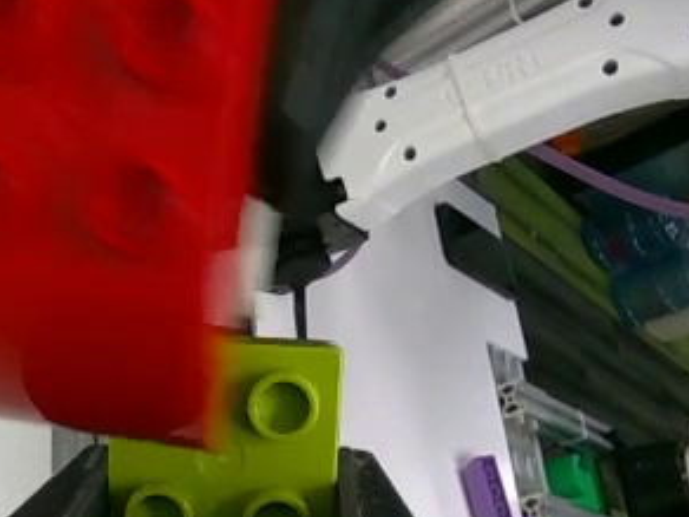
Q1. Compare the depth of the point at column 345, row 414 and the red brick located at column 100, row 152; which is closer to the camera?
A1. red brick located at column 100, row 152

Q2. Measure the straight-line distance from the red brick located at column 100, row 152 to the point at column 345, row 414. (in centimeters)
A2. 63.5

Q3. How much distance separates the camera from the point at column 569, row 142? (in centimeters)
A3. 444.7

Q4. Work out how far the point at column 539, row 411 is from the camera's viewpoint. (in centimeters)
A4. 99.1

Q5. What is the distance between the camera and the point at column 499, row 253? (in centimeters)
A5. 108.8

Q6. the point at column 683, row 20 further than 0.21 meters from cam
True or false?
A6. true

